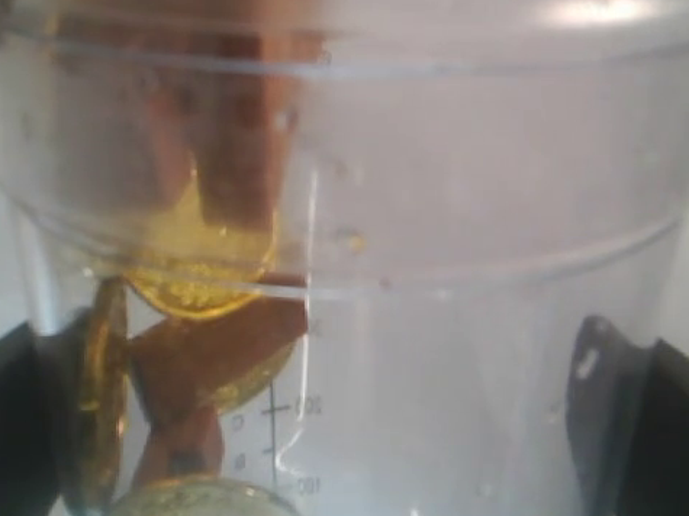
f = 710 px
Could you estimate how far the point at x=58, y=468 is from the camera? Tell me briefly. Answer: That's 0.11 metres.
Estimate how far from the lens the point at x=676, y=387 is. Tell me briefly. Answer: The point at x=676, y=387 sits about 0.10 metres away.
For this image, determine the depth of the point at x=39, y=464. Tell me briefly. Answer: It's roughly 0.11 metres from the lens.
Find the distance between the point at x=31, y=444 and the point at x=640, y=467. Tell me briefly. Answer: Around 0.09 metres.
Is the point at x=41, y=394 more distant from the camera than 0.3 metres? Answer: No.
Checking: how far is the point at x=640, y=467 from my camera right now? Tell me briefly. Answer: About 0.11 metres.
Please estimate how far the point at x=676, y=387 lies from the point at x=41, y=394. Tell me briefly. Answer: Estimated: 0.09 metres.
Give me the depth of the point at x=31, y=444. Tell me briefly. Answer: It's 0.10 metres away.
